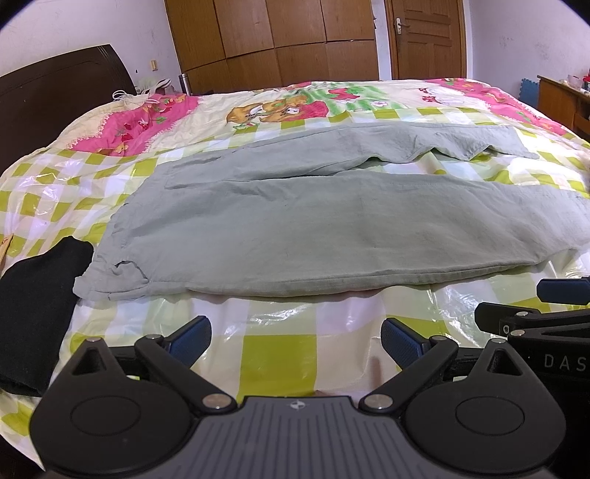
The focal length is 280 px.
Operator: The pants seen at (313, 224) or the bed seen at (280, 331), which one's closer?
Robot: The bed.
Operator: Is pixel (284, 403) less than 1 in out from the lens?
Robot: No.
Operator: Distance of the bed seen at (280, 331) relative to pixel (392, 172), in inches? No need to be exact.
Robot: 11 in.
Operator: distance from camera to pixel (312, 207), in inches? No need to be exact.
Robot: 13 in.
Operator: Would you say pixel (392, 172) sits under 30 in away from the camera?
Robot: Yes.
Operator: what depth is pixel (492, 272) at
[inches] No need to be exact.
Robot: 8 in.
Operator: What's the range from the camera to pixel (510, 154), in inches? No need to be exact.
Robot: 14 in.
